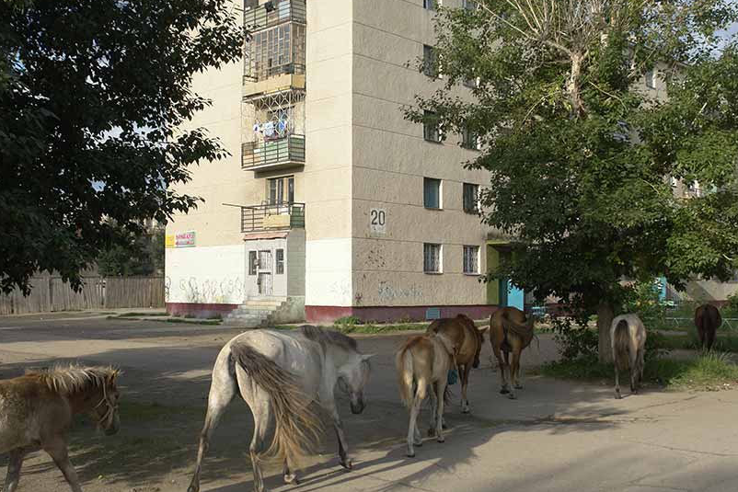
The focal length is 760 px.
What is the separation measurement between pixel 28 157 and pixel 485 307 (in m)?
30.2

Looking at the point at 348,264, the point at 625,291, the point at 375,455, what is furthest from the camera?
the point at 348,264

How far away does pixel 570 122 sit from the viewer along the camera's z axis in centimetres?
1405

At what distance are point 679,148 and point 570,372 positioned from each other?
14.9 feet

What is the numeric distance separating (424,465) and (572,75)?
9.35 metres

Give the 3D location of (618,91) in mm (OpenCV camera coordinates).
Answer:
(4601, -2848, 14309)

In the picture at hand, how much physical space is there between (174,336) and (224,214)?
36.9 feet

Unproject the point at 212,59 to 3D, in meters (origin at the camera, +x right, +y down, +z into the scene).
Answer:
(-2.19, -2.60, 10.59)

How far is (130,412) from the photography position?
407 inches

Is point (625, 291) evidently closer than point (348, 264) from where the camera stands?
Yes

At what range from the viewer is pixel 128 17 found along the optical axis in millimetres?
9007

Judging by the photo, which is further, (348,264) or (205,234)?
(205,234)

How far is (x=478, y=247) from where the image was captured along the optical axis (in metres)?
35.7

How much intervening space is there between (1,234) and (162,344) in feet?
51.3

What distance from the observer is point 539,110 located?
15.0 m

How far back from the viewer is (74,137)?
857cm

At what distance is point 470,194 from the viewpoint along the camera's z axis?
35375 mm

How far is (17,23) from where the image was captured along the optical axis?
8.32m

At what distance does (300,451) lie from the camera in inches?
248

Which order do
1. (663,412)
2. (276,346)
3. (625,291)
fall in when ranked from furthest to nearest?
1. (625,291)
2. (663,412)
3. (276,346)

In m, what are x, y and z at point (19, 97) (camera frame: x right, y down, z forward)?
(-3.77, -1.60, 8.14)

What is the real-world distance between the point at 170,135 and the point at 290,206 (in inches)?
869

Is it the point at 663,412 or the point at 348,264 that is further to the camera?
the point at 348,264
